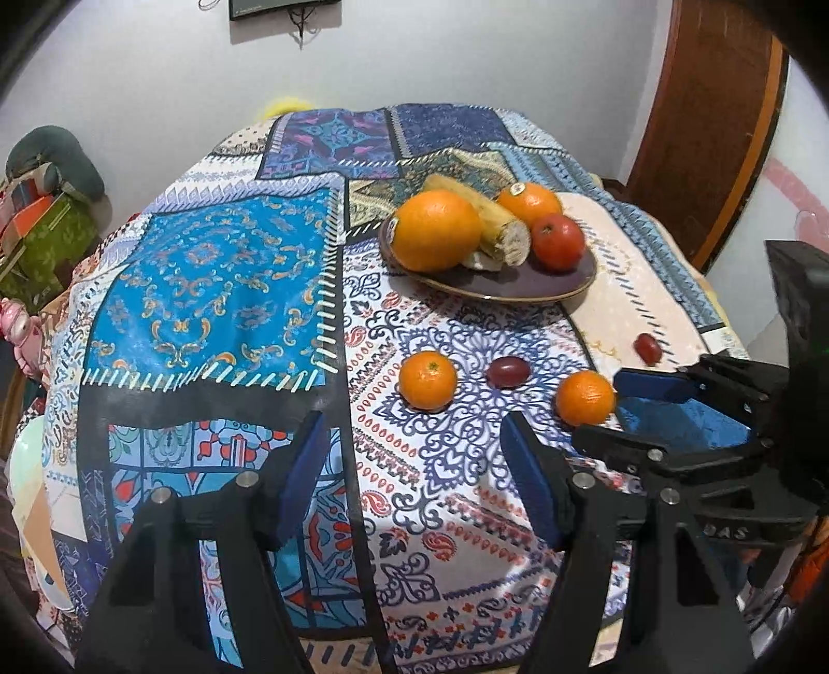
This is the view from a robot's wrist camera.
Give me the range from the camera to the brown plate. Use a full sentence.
By my estimate, the brown plate is 240 mm from the camera.
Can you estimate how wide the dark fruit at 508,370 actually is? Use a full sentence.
The width across the dark fruit at 508,370 works out to 20 mm.
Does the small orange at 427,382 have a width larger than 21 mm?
yes
